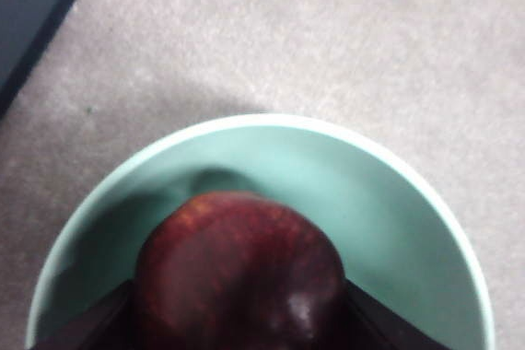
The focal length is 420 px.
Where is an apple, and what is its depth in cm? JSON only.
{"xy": [239, 290], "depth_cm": 9.6}
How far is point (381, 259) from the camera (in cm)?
14.4
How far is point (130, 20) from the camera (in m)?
0.17
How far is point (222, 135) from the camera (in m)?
0.12
